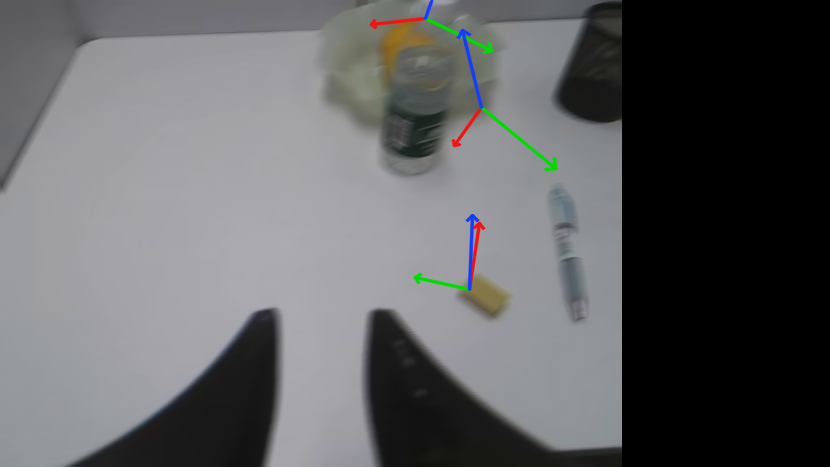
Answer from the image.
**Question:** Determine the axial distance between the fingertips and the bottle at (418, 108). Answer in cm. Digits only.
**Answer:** 33.6

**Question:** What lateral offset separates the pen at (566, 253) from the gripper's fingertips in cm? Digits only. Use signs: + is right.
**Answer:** +21.4

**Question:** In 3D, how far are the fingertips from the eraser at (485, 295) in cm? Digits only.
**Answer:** 30.0

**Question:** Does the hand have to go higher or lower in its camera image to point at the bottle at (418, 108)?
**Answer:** up

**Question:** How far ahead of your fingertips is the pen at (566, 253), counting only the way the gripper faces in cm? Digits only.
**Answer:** 27.6

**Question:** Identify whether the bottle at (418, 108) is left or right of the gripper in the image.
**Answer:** right

